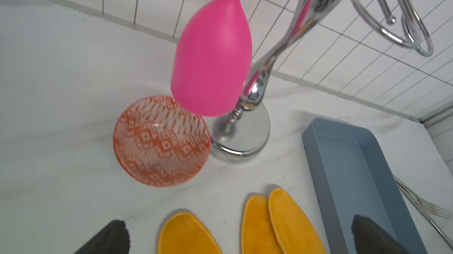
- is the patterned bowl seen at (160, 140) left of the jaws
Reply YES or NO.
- YES
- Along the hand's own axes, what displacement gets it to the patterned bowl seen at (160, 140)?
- 9.9 cm left, then 10.8 cm down, then 19.9 cm forward
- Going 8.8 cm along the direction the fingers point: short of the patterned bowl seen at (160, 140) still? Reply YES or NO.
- YES
